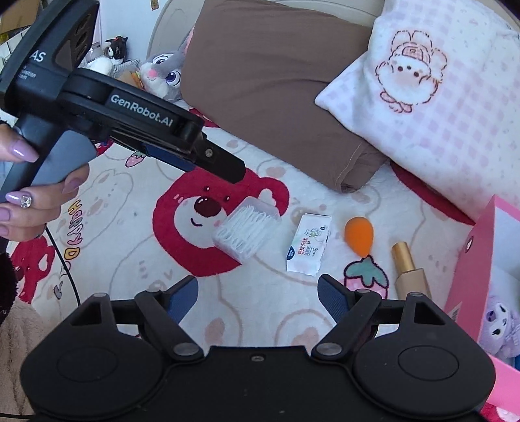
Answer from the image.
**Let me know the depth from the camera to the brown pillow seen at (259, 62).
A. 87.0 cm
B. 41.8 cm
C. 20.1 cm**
B

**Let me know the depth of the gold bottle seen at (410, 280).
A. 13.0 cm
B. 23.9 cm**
B

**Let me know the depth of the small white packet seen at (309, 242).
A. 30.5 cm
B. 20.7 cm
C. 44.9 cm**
A

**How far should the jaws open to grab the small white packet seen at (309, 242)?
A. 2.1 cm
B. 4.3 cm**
B

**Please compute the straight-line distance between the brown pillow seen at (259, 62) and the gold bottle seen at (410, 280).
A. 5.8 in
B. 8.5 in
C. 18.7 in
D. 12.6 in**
C

